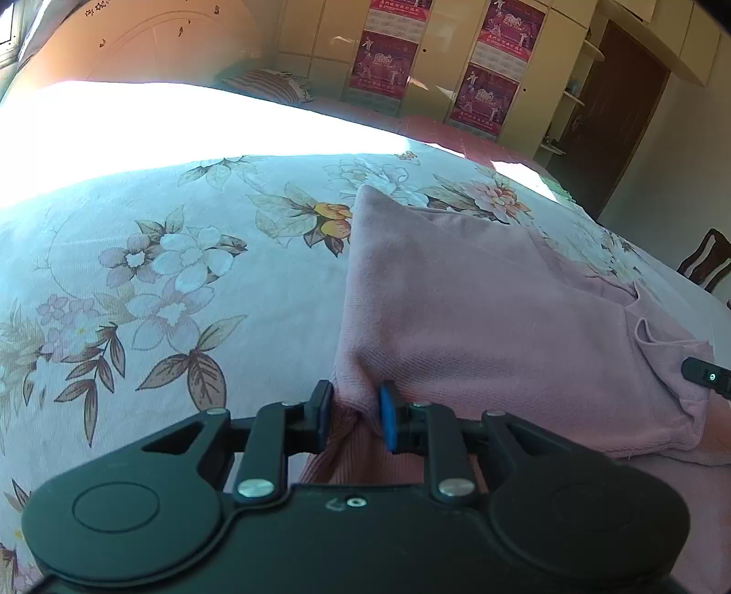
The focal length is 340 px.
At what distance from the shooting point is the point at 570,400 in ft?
0.555

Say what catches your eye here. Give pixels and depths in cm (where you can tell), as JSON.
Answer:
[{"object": "wooden chair", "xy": [705, 265]}, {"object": "small pink sweater", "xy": [480, 311], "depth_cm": 20.8}, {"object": "floral bedspread", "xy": [160, 255], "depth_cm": 19.6}]

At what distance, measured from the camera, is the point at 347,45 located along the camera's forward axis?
1.853 metres

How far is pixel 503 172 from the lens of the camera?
1301 millimetres

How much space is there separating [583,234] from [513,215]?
0.463 feet

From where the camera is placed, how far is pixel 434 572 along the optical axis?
0.040m

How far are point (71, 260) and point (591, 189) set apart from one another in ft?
12.337

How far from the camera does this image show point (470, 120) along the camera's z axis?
83.97 inches

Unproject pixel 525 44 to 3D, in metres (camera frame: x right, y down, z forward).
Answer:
(1.173, -1.865, 1.619)

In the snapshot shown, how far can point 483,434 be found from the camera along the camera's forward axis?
91mm

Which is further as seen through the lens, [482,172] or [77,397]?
[482,172]

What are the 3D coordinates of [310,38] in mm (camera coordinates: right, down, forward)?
(-337, -1920, 1823)

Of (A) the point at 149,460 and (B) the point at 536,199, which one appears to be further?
(B) the point at 536,199

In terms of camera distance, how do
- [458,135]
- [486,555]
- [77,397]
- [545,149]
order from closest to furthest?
[486,555], [77,397], [458,135], [545,149]

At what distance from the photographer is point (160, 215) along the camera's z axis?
0.222 metres

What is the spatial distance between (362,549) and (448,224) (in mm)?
283

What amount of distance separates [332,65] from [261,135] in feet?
7.335

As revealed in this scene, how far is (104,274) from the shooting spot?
6.77 inches
